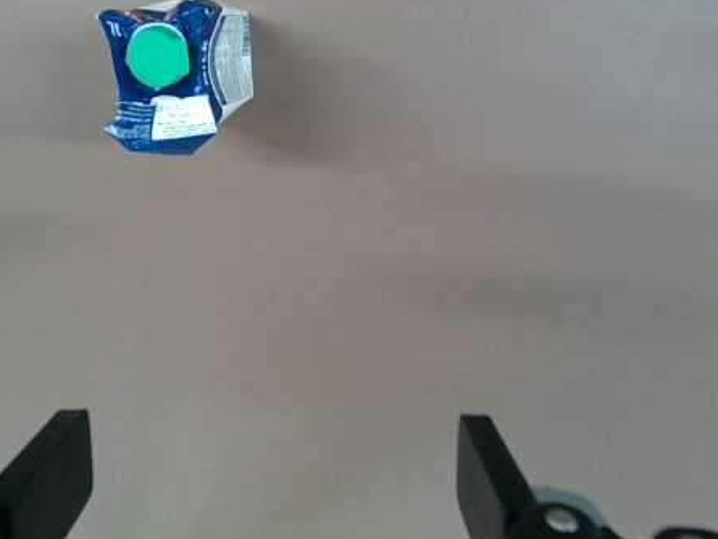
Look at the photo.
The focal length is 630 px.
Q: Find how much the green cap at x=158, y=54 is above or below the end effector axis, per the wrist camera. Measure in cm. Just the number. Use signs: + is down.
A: -11.8
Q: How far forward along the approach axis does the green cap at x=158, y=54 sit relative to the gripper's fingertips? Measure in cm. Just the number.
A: 18.0
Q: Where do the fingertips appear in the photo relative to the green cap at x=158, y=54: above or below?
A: below
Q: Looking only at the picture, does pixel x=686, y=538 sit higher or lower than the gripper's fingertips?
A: lower
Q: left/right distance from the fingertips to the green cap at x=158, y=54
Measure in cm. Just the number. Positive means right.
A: -7.3
